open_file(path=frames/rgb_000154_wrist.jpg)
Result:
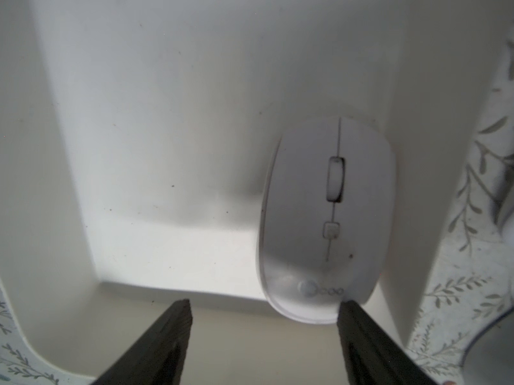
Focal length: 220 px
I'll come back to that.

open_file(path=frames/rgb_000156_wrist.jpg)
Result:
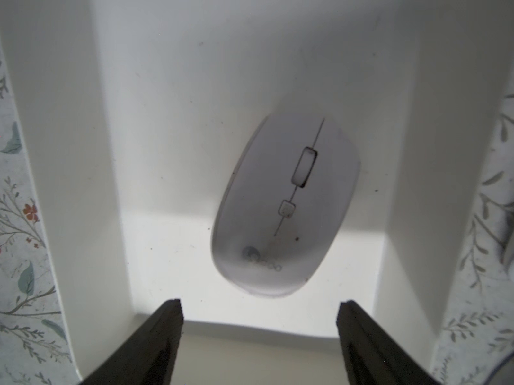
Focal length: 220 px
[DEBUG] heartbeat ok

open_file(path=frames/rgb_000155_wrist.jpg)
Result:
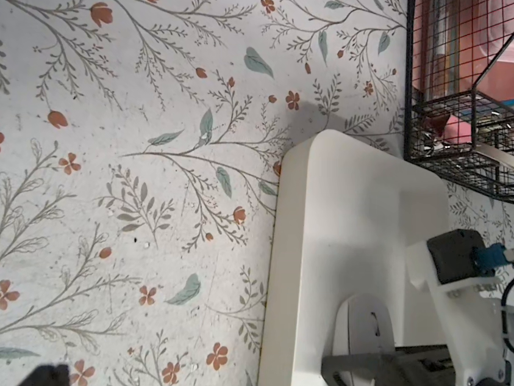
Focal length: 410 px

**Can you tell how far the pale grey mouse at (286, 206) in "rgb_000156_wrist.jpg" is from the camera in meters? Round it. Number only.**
0.10

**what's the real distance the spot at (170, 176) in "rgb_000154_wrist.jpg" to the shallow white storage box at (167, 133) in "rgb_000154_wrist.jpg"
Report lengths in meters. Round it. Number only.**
0.02

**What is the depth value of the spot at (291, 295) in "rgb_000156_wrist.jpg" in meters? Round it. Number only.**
0.14

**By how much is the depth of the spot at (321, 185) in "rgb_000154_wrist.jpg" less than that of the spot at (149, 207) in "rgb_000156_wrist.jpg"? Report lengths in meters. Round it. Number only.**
0.05

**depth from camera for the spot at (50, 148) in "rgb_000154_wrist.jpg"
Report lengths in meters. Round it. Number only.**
0.12

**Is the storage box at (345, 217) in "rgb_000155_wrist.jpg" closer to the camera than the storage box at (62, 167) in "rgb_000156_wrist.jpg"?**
No.

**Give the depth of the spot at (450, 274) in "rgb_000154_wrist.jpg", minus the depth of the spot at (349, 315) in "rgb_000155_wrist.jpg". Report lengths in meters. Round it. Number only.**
-0.25

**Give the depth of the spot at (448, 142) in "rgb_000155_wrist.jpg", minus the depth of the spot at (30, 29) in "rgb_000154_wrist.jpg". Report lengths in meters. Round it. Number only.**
0.34

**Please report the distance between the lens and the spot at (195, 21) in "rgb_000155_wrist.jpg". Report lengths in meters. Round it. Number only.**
0.30

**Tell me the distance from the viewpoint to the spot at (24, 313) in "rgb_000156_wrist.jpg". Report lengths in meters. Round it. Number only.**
0.19

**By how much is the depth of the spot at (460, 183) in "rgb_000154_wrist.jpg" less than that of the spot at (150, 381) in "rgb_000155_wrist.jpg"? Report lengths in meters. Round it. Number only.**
0.17

